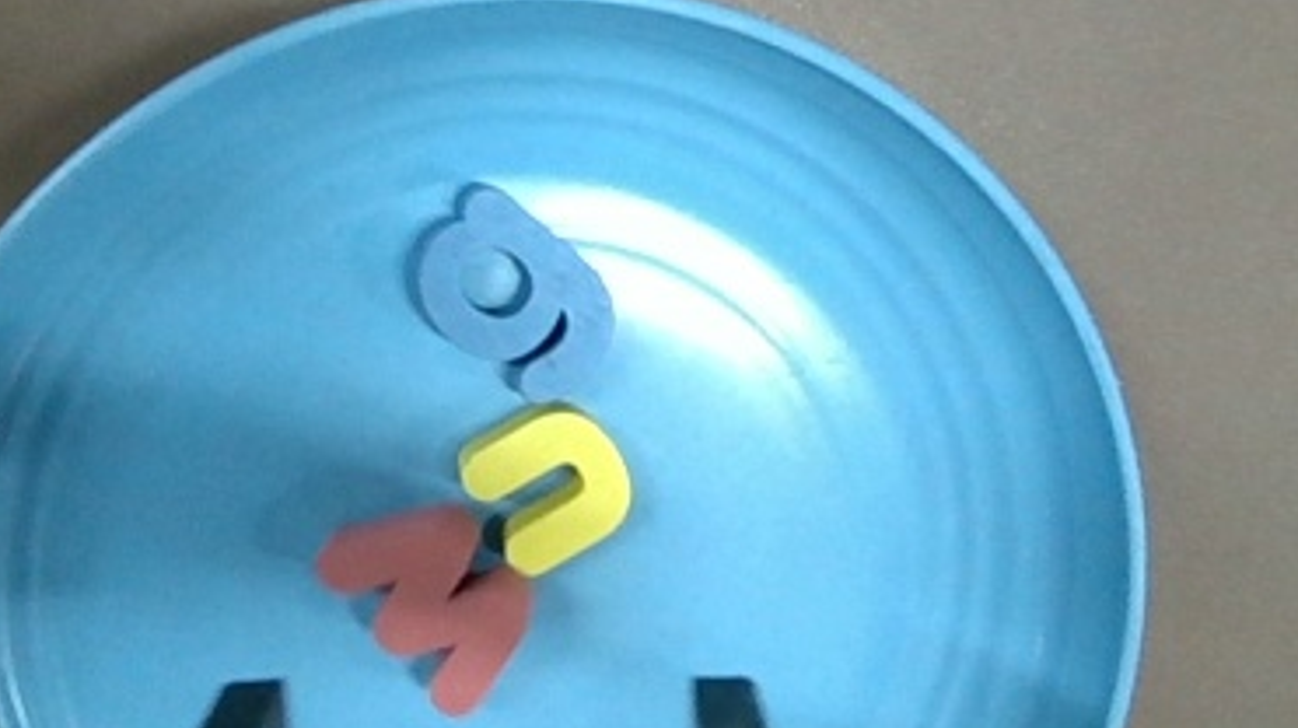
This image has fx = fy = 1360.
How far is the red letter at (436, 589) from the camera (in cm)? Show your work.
Real size ~ 3.2 cm
Endpoints: (372, 521), (506, 664)
Size in pixels = sqrt((506 - 372)**2 + (664 - 521)**2) = 196 px
Depth = focal length * real size / size in pixels = 1360 * 3.2 / 196 = 22.2 cm
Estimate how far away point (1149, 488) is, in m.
0.245
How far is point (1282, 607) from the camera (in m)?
0.253
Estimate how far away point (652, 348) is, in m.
0.219
